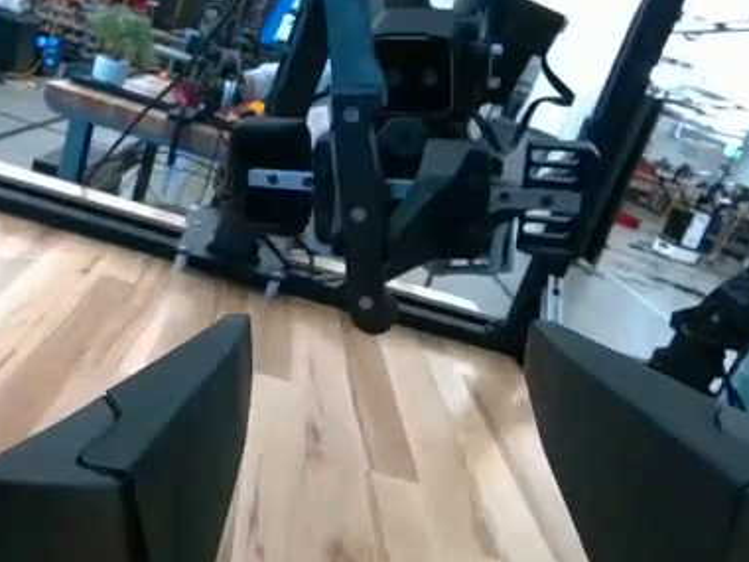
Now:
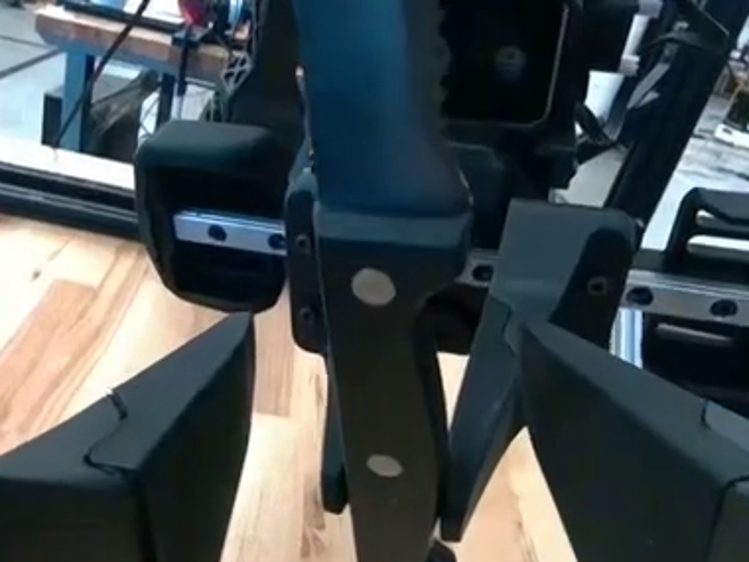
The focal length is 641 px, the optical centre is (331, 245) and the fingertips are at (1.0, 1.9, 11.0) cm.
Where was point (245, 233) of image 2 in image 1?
[289, 177]
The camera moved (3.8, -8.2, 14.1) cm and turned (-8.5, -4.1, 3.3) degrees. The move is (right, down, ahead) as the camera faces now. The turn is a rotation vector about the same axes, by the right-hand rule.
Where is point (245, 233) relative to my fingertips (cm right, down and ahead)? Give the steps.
Same point in image 1: (289, 177)
Lens distortion: small
Without the rotation = (289, 177) rotated by (8.5, 4.1, -3.3) degrees = (328, 80)
Parallax in y = 80 − 233 = -153 px
Pixels from centre = 80 − 245 = -165 px
Depth = (focal length × move down − pixels from centre × move ahead) / parallax = (641 × (-8.2) − (-165) × 14.1) / (-153) = (-5256.2 − (-2326.5)) / (-153) = -2929.7 / (-153) = 19.1 cm
Right of the camera = (x − centre x) × depth / focal length = (245 − 331) × 19.1 / 641 = -2.6 cm
Down from the camera = (y − centre y) × depth / focal length = (233 − 245) × 19.1 / 641 = -0.4 cm
From the fingertips = (right, down, depth) − fingertips = (-2.6, -0.4, 19.1) − (1.0, 1.9, 11.0) = (-3.6, -2.3, 8.1) cm
Would closing now pinch that exact spot? no
